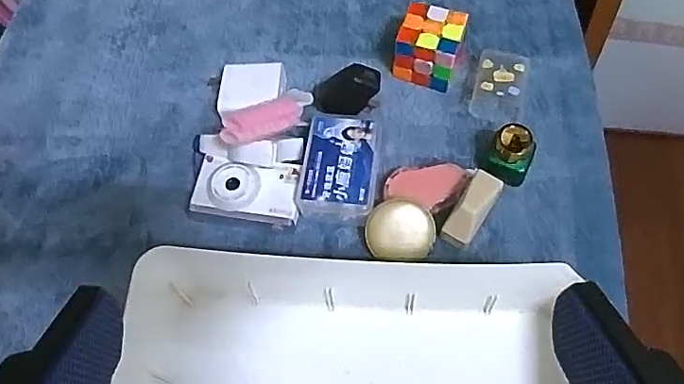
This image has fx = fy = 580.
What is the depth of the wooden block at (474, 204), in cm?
44.8
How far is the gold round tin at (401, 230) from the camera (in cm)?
44.1
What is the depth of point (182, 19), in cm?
60.6
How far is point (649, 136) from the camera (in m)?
1.267
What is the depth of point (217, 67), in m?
0.564
